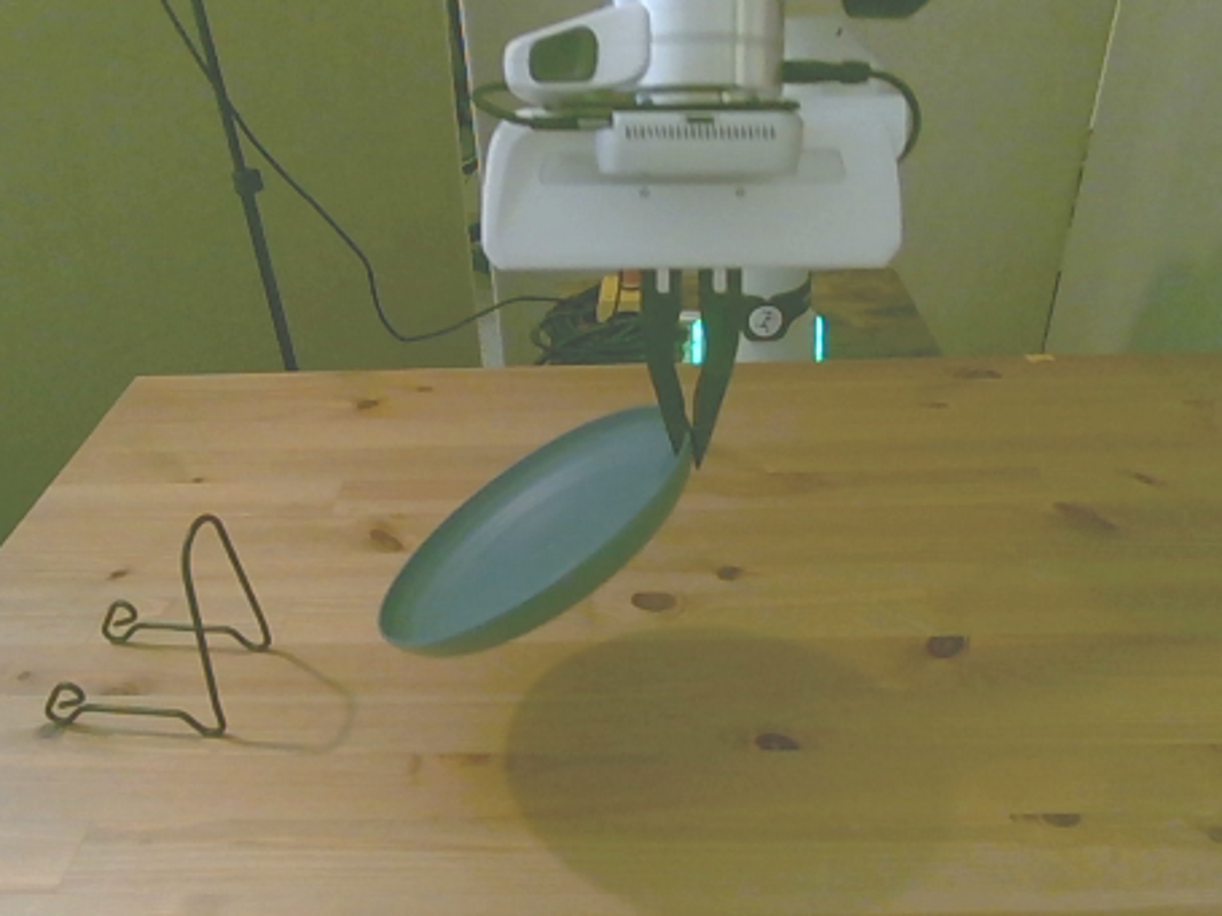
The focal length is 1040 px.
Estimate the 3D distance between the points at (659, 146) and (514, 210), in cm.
7.4
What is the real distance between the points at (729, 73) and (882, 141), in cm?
8.1
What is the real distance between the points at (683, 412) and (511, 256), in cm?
11.3
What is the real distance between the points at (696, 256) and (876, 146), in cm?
9.6
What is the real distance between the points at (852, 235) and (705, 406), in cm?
10.8
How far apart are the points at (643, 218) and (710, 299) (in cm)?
5.1
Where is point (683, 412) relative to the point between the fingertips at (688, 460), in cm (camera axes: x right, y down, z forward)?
-0.4, -2.4, -1.7
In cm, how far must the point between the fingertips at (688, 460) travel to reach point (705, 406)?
3.3
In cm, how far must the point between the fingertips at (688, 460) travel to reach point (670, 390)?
4.1
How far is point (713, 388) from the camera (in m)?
0.515
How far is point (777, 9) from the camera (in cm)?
46.2
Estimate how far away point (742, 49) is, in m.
0.453
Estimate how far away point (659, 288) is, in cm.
50.5
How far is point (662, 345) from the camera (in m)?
0.511
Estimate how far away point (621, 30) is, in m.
0.454
